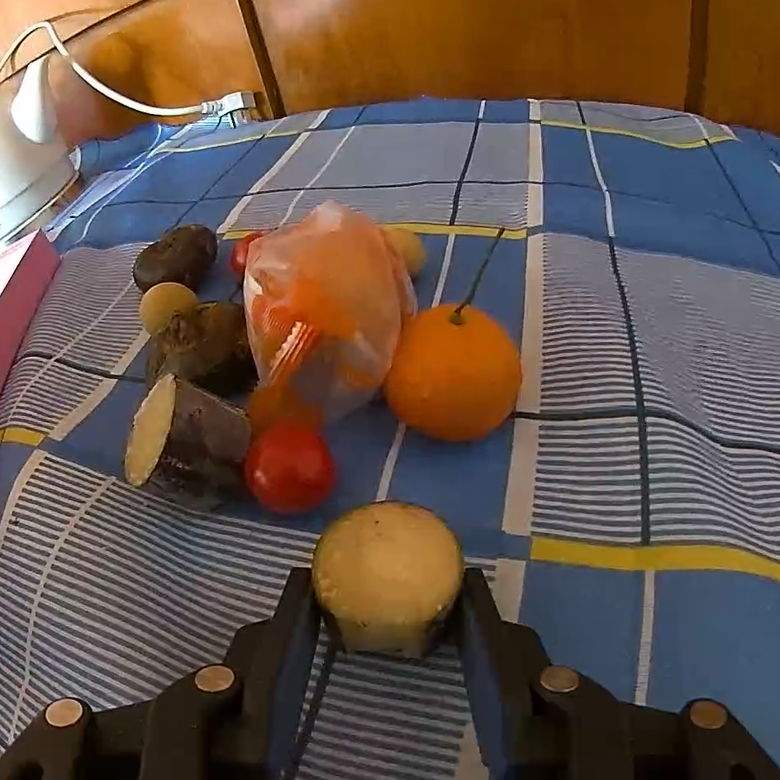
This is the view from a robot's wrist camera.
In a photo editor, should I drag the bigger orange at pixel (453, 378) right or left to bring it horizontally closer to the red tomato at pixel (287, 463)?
left
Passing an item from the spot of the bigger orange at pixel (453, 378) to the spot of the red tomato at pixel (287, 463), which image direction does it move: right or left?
left
